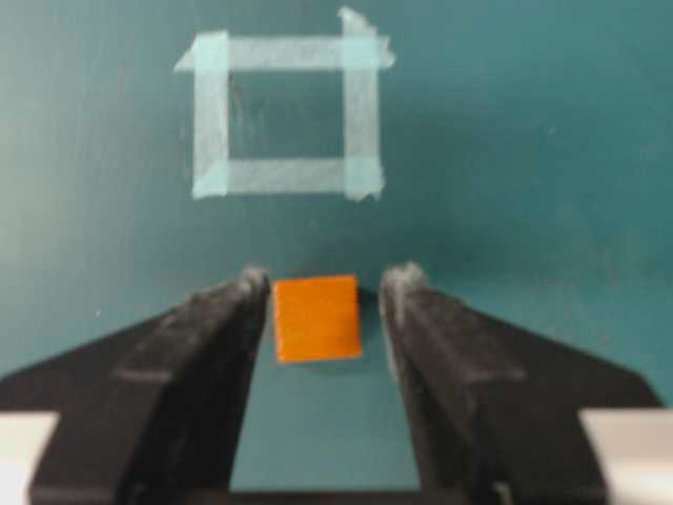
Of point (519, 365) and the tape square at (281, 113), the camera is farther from the tape square at (281, 113).
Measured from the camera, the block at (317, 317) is 0.198 m away.
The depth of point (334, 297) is 0.198 m.
